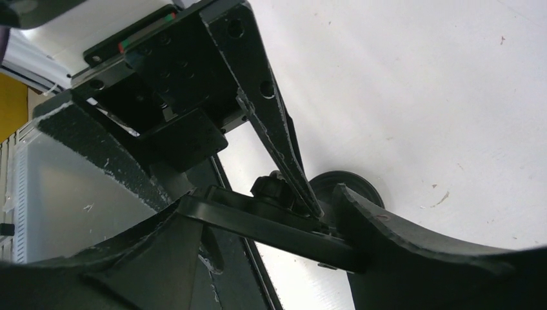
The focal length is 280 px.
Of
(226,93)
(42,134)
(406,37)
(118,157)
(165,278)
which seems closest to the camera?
(165,278)

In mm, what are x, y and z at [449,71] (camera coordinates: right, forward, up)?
(226, 356, 111)

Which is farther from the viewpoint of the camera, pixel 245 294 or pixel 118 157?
pixel 245 294

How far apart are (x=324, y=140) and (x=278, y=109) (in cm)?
26.1

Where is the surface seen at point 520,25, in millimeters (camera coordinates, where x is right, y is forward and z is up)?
(303, 339, 162)

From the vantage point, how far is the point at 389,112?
369 millimetres

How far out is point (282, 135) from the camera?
148mm

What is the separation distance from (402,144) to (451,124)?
6.0cm

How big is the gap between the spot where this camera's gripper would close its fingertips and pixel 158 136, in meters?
0.08

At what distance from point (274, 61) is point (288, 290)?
0.35 meters

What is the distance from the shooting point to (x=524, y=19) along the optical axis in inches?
13.41

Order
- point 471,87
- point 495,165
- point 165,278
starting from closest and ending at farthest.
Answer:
point 165,278 < point 495,165 < point 471,87

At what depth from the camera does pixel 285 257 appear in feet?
1.19

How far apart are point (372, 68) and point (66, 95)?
0.38m

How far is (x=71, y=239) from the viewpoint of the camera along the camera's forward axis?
0.54m

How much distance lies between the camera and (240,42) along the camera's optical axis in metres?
0.12

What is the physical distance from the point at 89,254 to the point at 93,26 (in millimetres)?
106

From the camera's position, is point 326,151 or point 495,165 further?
point 326,151

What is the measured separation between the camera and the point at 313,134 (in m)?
0.40

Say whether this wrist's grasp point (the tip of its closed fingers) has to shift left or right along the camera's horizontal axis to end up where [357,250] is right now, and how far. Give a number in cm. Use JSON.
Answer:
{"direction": "right", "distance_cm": 3.2}

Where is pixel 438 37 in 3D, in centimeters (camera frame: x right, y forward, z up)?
(22.4, 37.6, 16.3)

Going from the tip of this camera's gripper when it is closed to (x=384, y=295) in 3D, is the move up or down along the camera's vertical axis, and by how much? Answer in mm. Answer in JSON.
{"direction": "down", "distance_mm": 24}

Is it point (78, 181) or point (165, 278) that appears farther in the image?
point (78, 181)

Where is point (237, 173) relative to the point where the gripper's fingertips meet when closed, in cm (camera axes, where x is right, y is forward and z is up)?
(-5.6, 28.3, -0.7)

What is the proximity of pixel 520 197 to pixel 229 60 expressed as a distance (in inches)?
13.02

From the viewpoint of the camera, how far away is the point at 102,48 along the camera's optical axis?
12.9 centimetres

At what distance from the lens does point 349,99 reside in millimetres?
399
